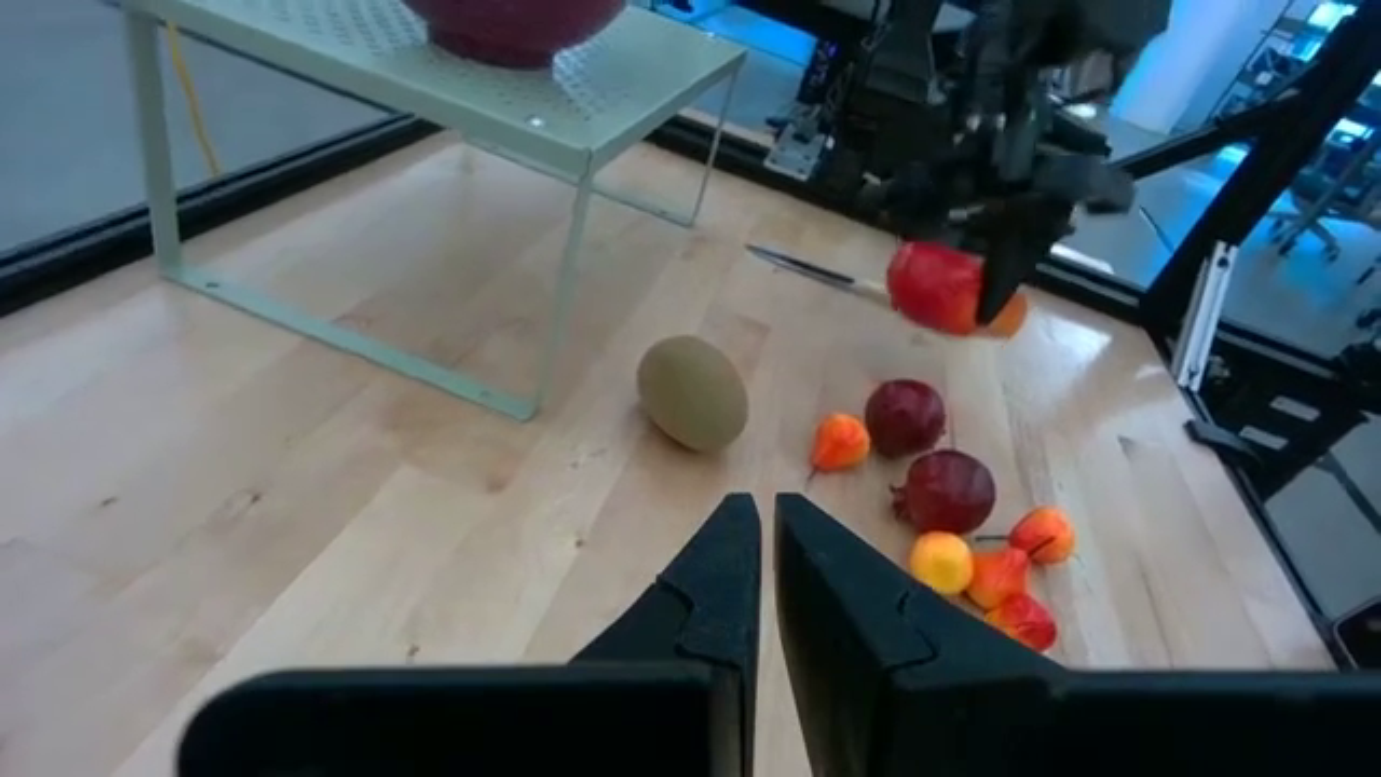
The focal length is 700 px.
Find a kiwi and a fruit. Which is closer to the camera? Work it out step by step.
Kiwi: pixel (693, 396), depth ≈ 37.3 cm
Fruit: pixel (903, 413), depth ≈ 41.3 cm
Depths: 37.3 < 41.3
Closer: kiwi
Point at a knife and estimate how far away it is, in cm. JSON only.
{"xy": [870, 290], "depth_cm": 61.6}
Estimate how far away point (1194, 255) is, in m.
0.695
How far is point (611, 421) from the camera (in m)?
0.392
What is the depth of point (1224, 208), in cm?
66.7
